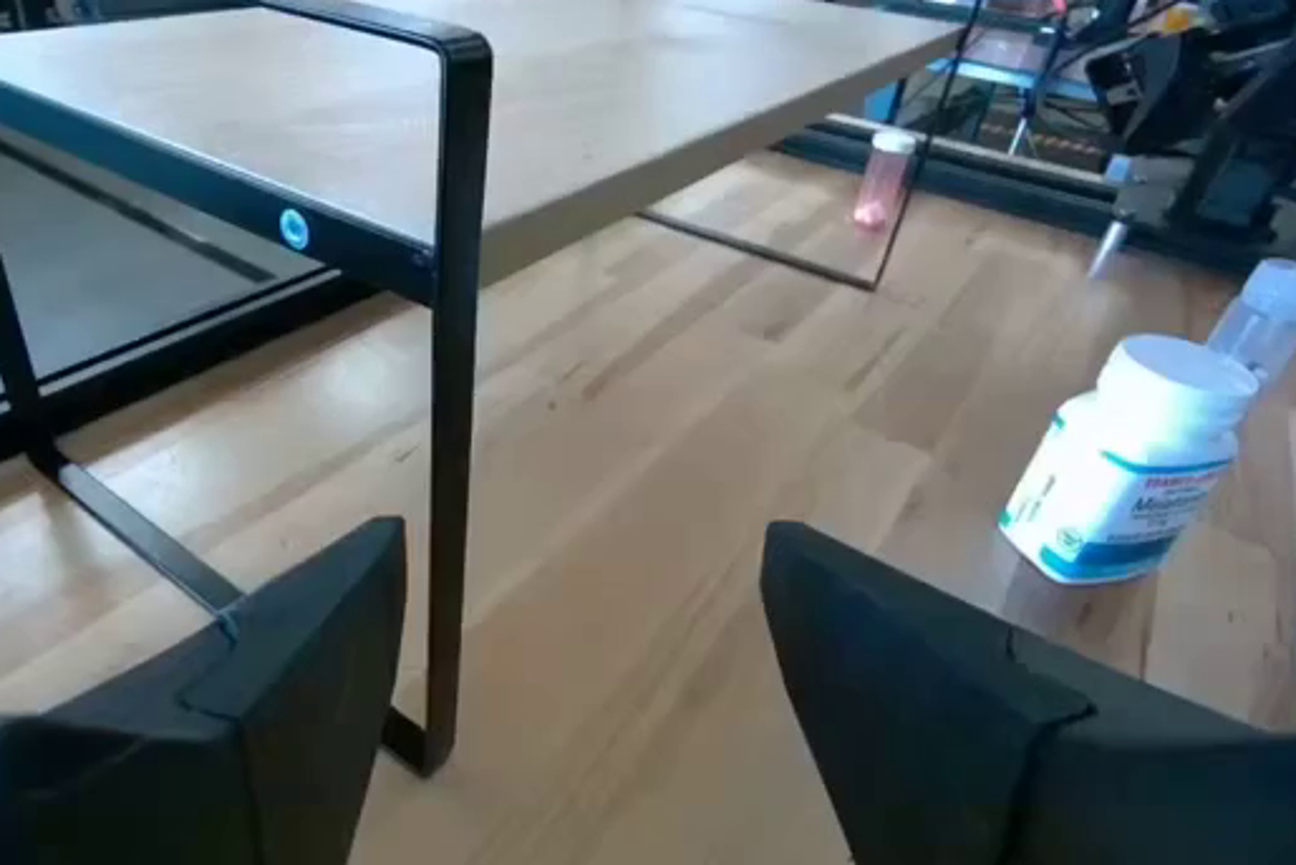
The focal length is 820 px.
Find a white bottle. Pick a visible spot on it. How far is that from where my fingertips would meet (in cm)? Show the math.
Where the fingertips would meet: at (603, 561), depth: about 11.0 cm
White bottle: at (1140, 445), depth: about 25.7 cm
Forward = object depth - fingertip depth = 25.7 - 11.0 = 14.7 cm
Right of the fingertips: about 18.4 cm
Down from the fingertips: about -1.1 cm
Distance = sqrt(forward^2 + right^2 + down^2) = sqrt(14.7^2 + 18.4^2 + (-1.1)^2) = 23.6 cm
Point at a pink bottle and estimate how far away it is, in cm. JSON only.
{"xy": [893, 145], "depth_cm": 56.3}
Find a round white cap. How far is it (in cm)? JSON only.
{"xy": [1168, 377], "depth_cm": 25.1}
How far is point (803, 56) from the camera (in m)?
0.291
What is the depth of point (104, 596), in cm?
25.6
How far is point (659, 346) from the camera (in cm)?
40.9
